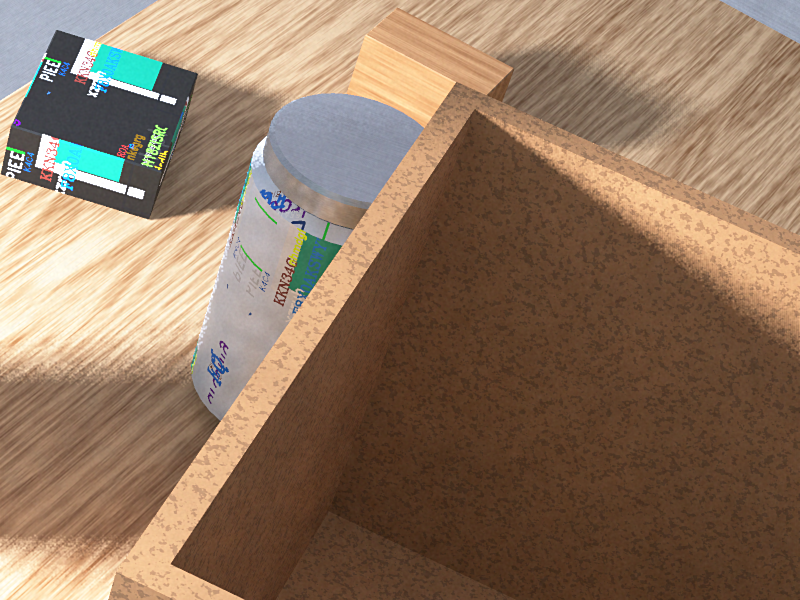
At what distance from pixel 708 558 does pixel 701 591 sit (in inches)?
0.71

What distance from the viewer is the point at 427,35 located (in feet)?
4.13

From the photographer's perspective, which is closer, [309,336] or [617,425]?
[309,336]

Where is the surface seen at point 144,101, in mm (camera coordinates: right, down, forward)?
(-123, -96, 1181)

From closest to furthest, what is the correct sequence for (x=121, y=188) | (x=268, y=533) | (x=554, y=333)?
(x=268, y=533) → (x=554, y=333) → (x=121, y=188)

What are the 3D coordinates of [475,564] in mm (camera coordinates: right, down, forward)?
(32, 111, 1029)

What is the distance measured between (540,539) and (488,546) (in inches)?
0.96

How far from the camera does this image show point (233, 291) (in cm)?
102.9

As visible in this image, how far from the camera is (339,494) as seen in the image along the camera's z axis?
103.4cm

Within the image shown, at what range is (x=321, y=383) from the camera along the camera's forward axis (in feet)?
2.74

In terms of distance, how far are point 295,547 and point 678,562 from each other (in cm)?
15.5

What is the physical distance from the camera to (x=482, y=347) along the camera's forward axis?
0.97m

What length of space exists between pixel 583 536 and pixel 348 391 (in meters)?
0.14

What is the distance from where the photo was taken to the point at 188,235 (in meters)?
1.16

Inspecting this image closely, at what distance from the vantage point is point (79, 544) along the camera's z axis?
992 mm

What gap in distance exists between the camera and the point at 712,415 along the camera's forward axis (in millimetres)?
946

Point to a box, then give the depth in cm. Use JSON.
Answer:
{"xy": [99, 124], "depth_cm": 115.8}

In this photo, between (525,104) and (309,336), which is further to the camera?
(525,104)
